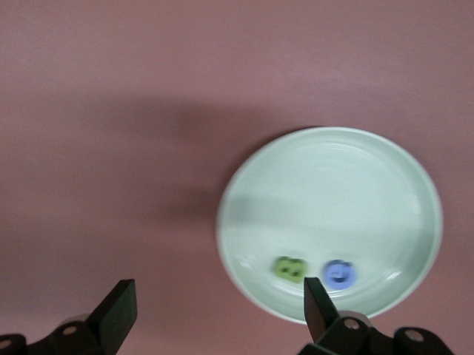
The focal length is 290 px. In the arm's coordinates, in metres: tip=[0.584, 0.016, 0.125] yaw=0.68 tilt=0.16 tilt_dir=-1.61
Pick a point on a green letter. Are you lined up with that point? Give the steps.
Green letter: at (290, 268)
Spot straight below the gripper: (239, 212)
Offset right in the picture ≈ 0.051 m
Offset up in the picture ≈ -0.061 m
Picture right, in the arm's axes = (cos(yaw), sin(yaw)) = (cos(0.68), sin(0.68)) = (0.778, 0.629)
Picture up, in the arm's axes = (-sin(yaw), cos(yaw)) = (-0.629, 0.778)
Move = offset right · picture right + offset up · picture up = 0.051 · (0.778, 0.629) + (-0.061) · (-0.629, 0.778) = (0.078, -0.015) m
Target = tip + move = (0.584, 0.016) + (0.078, -0.015) = (0.662, 0.001) m
Length of the move = √(0.078² + (-0.015)²) = 0.079 m
Lined up (within 0.02 m)? 0.079 ≥ 0.02, so no
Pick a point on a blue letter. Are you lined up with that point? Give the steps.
Blue letter: at (340, 273)
Spot straight below the gripper: (239, 212)
Offset right in the picture ≈ 0.100 m
Offset up in the picture ≈ -0.064 m
Picture right, in the arm's axes = (cos(yaw), sin(yaw)) = (cos(0.68), sin(0.68)) = (0.778, 0.629)
Picture up, in the arm's axes = (-sin(yaw), cos(yaw)) = (-0.629, 0.778)
Move = offset right · picture right + offset up · picture up = 0.100 · (0.778, 0.629) + (-0.064) · (-0.629, 0.778) = (0.118, 0.013) m
Target = tip + move = (0.584, 0.016) + (0.118, 0.013) = (0.702, 0.029) m
Length of the move = √(0.118² + 0.013²) = 0.119 m
Lined up (within 0.02 m)? 0.119 ≥ 0.02, so no
